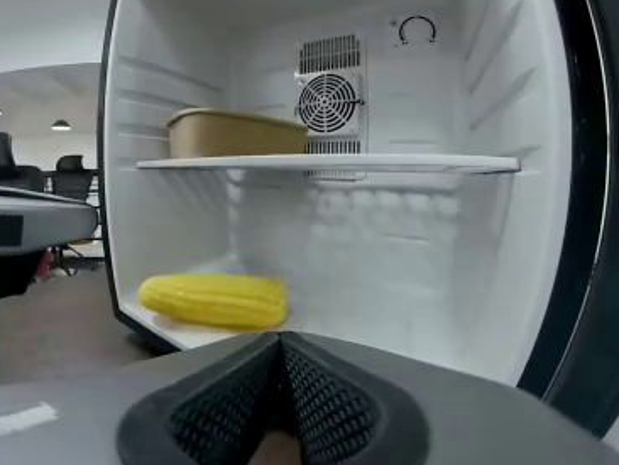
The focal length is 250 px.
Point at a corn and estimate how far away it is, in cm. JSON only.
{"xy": [213, 300], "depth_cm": 23.0}
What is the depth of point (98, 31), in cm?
206.1
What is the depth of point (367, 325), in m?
0.251
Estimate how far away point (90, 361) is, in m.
0.236
